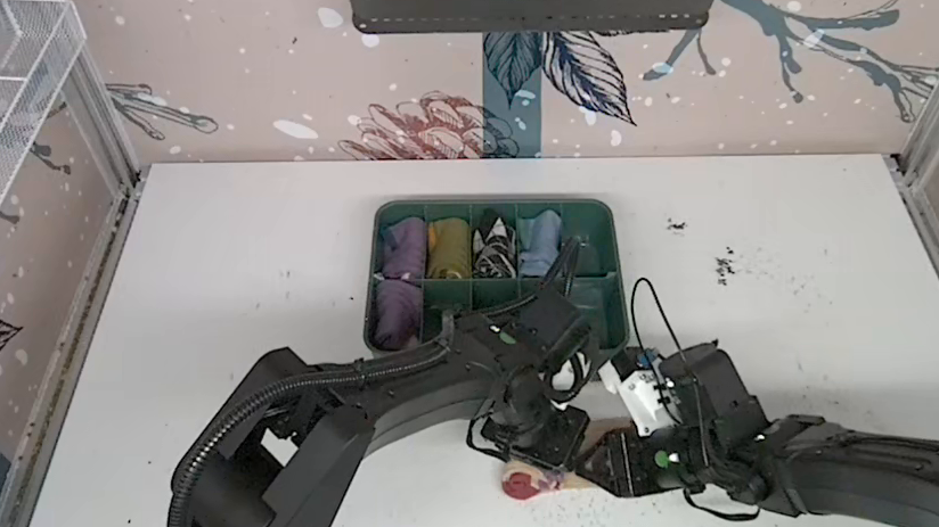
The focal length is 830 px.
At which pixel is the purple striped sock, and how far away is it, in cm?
(397, 305), 98.0 cm
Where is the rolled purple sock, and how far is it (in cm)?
(402, 243), 106.0 cm
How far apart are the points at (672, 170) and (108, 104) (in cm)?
81.8
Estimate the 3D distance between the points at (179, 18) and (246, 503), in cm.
76.2
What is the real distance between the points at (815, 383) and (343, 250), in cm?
63.4
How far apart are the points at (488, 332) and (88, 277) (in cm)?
72.4
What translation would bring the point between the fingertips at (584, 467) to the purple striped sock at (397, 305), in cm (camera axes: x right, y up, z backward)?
-21.1, 16.9, -8.0
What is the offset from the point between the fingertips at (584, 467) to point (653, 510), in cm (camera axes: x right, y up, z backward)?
7.5, -4.6, 0.4
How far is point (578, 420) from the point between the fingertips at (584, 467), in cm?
9.7
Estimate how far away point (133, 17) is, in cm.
107.7
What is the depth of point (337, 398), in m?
0.540
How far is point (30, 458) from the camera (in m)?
0.992
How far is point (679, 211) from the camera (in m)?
1.173
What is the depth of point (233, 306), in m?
1.072
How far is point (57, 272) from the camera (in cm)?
115.2
